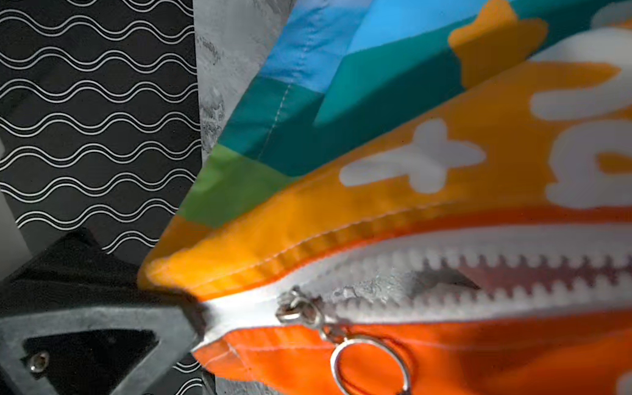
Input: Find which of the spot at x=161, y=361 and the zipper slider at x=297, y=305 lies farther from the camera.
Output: spot at x=161, y=361
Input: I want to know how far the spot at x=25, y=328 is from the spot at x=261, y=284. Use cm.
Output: 9.1
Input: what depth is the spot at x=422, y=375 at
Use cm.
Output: 10.5
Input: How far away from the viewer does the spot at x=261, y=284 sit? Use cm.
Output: 11.1
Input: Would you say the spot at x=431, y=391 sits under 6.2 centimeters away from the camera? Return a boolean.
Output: False
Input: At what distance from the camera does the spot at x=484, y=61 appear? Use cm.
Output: 10.9
